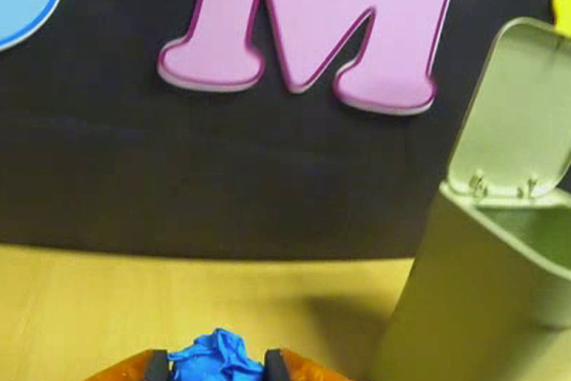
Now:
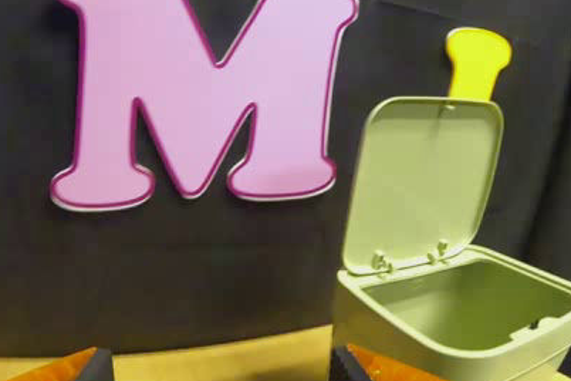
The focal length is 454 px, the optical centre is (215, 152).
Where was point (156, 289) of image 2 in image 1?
[236, 189]
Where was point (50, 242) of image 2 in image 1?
[139, 122]
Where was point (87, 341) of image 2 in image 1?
[148, 242]
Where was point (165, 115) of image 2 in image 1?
[287, 3]
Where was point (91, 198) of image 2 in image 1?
[198, 73]
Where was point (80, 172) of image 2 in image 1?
[192, 45]
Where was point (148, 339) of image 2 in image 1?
[210, 245]
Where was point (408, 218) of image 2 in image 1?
[507, 147]
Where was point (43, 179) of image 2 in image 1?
[152, 48]
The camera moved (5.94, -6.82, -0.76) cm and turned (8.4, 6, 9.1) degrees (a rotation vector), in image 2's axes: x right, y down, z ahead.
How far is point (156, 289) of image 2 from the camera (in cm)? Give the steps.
Same point in image 1: (236, 189)
Lens distortion: too large to triangulate
Estimated depth: about 57.0 cm
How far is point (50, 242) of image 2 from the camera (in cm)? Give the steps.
Same point in image 1: (139, 122)
Lens distortion: too large to triangulate
Estimated depth: about 50.5 cm
